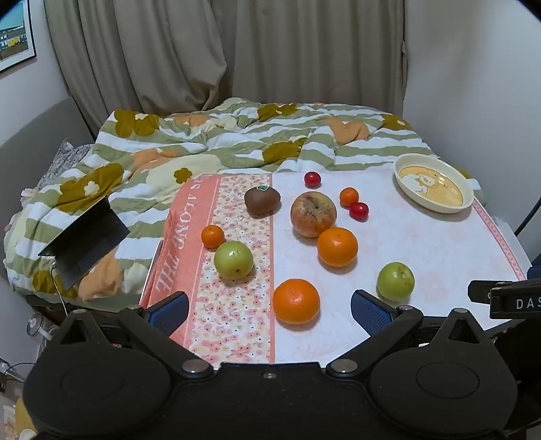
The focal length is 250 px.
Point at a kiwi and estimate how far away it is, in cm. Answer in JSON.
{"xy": [262, 201], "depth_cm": 42.3}
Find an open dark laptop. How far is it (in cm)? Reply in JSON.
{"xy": [84, 242], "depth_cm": 69.0}
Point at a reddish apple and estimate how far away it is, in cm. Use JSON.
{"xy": [313, 214], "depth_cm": 36.0}
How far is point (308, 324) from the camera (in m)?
0.302
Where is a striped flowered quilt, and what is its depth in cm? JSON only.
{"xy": [210, 142], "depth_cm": 102.6}
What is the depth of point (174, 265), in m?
0.369
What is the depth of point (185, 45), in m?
1.022
